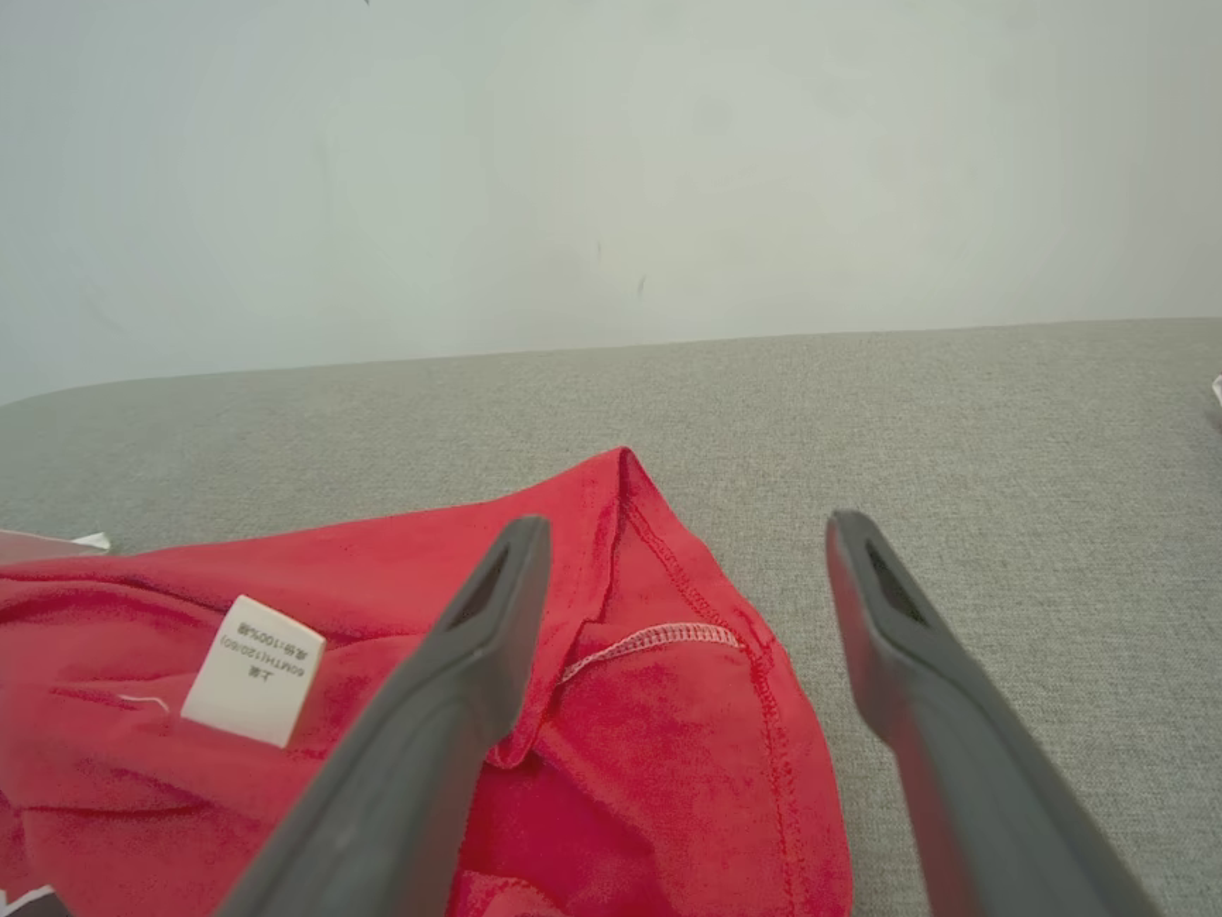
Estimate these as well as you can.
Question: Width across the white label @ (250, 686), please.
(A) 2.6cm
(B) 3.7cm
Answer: A

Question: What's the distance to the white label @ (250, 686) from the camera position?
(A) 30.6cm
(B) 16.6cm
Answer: B

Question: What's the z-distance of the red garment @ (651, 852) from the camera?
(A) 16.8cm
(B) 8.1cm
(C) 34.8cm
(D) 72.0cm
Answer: A

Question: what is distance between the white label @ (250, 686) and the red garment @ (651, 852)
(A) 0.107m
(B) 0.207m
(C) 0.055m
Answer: A

